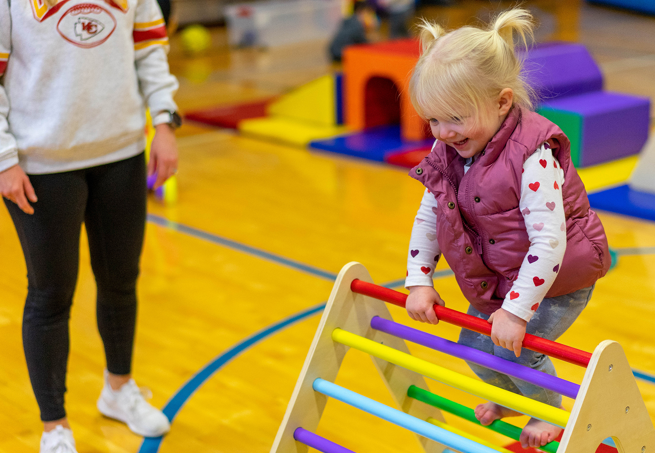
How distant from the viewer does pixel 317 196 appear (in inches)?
146

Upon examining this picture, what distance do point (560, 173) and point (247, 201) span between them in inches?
99.5

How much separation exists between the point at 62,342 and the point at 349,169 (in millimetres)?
2559

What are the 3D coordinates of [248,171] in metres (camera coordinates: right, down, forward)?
(-0.41, -0.29, 4.17)

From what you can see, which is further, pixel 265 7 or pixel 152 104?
pixel 265 7

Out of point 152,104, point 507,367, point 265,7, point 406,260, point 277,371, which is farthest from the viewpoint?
point 265,7

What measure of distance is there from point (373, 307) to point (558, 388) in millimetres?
401

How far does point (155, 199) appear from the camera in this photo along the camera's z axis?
3.76 meters

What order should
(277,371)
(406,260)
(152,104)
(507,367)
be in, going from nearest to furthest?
(507,367)
(152,104)
(277,371)
(406,260)

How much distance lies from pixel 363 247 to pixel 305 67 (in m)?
4.30

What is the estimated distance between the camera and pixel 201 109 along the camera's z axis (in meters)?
5.48

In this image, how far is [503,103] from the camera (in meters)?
1.27

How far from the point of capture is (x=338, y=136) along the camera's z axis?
15.2 ft

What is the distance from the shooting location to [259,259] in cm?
298

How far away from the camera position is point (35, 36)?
1.52m

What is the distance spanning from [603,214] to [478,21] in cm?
197

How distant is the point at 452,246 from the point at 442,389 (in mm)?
848

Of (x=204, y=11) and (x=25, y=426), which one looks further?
(x=204, y=11)

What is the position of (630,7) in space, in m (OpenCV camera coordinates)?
(3.79, -2.74, 10.17)

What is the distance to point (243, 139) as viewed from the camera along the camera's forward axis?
15.9ft

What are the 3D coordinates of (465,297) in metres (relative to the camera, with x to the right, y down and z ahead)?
(0.24, 0.12, 1.38)

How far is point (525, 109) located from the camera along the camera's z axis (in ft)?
4.25

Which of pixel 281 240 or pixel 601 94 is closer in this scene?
pixel 281 240
